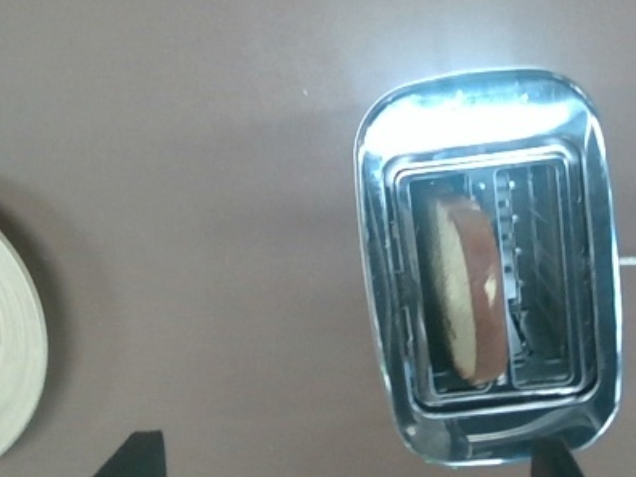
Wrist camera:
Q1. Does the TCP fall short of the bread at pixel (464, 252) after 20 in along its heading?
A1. nope

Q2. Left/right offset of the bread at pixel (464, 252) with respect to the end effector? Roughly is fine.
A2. 2 in to the right

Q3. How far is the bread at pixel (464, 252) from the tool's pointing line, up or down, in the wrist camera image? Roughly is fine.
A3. 1 in up

